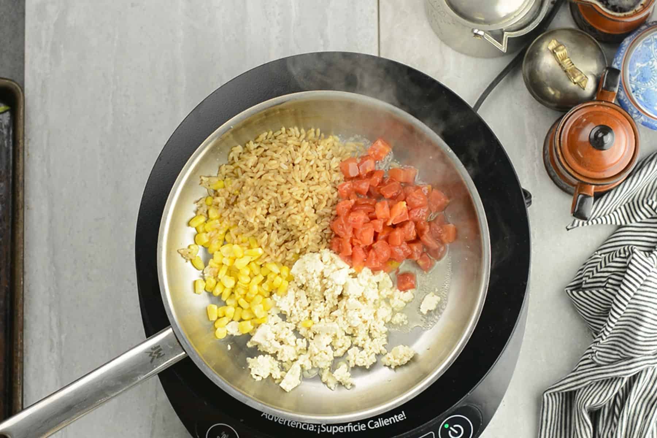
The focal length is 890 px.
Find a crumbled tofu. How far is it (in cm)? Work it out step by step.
Position in the image: (329, 318)
Opposite edges: (252, 373), (391, 281)
Apparent span = √((391 - 252)² + (373 - 281)²) = 167 px
Physical span ≈ 13.0 cm
Depth = focal length · physical span / apparent span = 890 · 13.0 / 167 = 69.3 cm
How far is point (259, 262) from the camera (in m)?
0.699
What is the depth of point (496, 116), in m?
0.767
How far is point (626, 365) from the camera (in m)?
0.709
